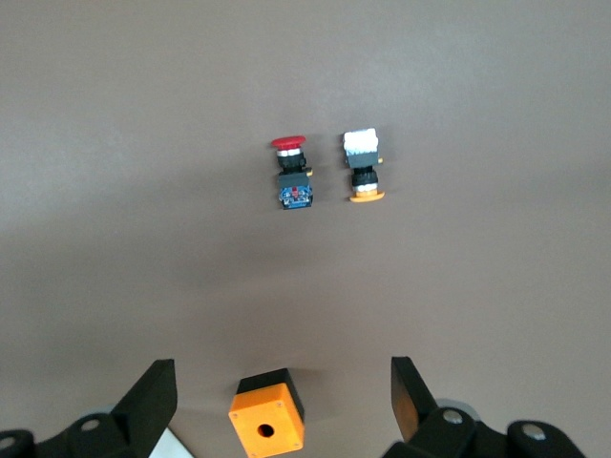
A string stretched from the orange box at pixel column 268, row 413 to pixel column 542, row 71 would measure 49 cm.
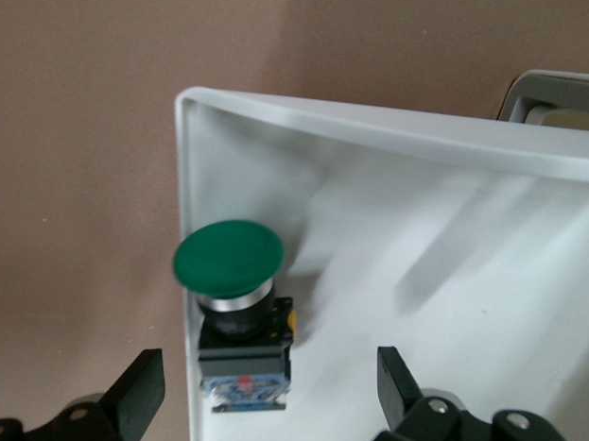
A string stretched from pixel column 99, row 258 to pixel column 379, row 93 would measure 21 cm.
